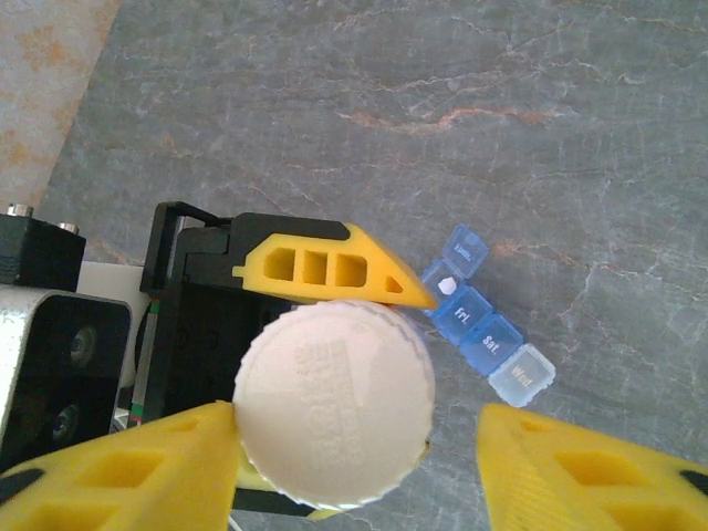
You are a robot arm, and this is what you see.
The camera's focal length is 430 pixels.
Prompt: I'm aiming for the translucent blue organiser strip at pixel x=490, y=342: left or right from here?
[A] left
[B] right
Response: [B]

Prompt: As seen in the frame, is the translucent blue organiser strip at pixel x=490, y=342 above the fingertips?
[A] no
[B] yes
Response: [B]

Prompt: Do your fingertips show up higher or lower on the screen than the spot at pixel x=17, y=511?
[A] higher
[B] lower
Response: [A]

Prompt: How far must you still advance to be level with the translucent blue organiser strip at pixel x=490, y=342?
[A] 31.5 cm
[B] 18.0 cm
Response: [B]

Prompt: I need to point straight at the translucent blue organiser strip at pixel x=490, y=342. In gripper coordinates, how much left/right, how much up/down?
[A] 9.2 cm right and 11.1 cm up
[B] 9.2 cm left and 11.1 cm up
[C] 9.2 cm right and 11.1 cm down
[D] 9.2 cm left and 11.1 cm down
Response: [C]

